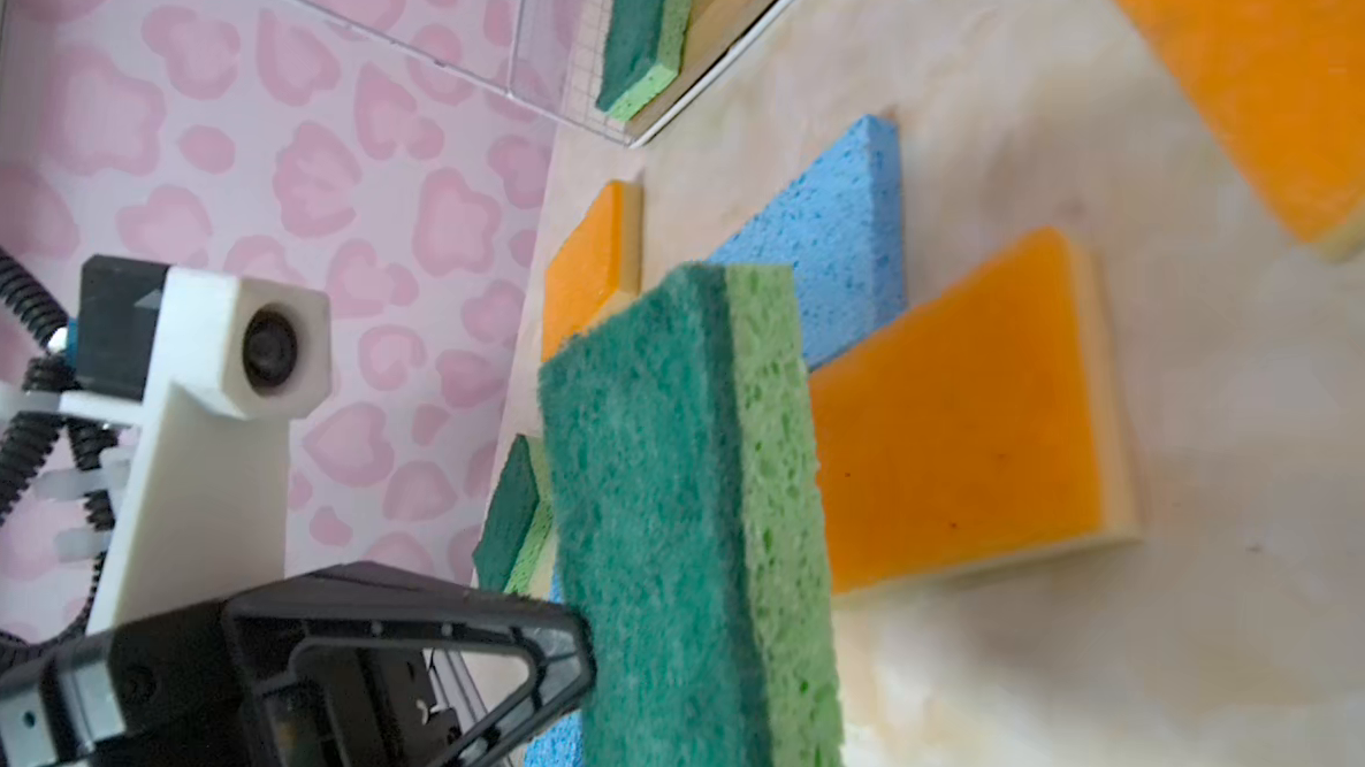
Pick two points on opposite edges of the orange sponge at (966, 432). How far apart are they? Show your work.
True size ~ 6.9 cm
Edge pixels: (940, 297), (991, 563)
Size in pixels = sqrt((991 - 940)**2 + (563 - 297)**2) = 271 px
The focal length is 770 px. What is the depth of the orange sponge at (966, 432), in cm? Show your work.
Distance = focal length * true size / size in pixels = 770 * 6.9 / 271 = 19.6 cm
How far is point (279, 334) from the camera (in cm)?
19.1
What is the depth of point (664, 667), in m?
0.141
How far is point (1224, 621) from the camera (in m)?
0.156
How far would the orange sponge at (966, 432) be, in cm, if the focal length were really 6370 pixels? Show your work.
Distance = focal length * true size / size in pixels = 6370 * 6.9 / 271 = 162.2 cm
